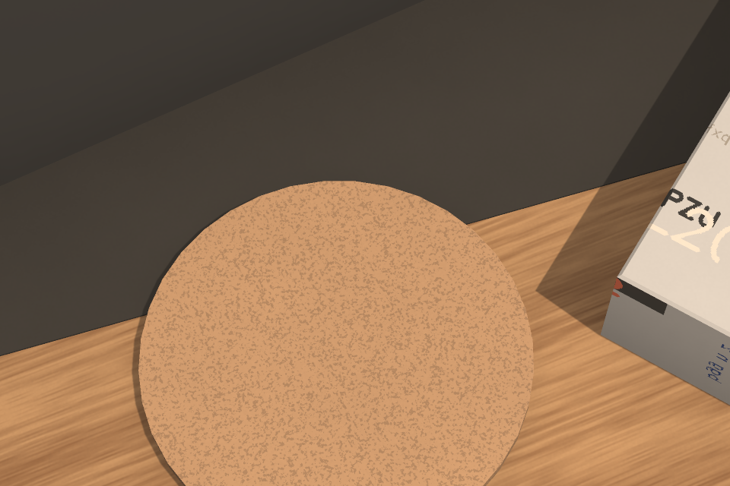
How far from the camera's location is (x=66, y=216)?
1.507 feet

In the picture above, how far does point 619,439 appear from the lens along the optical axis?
0.429 meters

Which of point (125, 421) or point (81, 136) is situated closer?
point (125, 421)

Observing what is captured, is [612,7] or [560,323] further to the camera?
[612,7]

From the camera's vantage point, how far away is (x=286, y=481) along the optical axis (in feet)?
1.381

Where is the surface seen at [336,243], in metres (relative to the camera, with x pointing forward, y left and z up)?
(0.450, 0.008, 0.000)

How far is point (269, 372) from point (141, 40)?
94mm

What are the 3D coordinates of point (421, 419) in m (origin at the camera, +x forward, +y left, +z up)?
(0.428, -0.015, -0.046)

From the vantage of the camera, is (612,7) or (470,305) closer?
(470,305)

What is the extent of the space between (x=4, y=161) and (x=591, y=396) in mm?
171

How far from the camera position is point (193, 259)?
1.472ft

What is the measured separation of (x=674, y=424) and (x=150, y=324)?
140 mm

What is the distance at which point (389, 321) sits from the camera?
17.31 inches

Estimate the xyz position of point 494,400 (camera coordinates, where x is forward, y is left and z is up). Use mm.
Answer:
(429, -34, -41)

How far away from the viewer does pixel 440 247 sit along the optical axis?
449mm

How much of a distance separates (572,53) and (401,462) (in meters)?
0.135

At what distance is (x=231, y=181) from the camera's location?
18.24 inches

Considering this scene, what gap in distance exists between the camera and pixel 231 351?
17.19 inches

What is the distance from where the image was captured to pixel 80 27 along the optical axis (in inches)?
16.54

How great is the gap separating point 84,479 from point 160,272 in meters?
0.061

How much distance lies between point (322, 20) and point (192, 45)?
4.2 centimetres
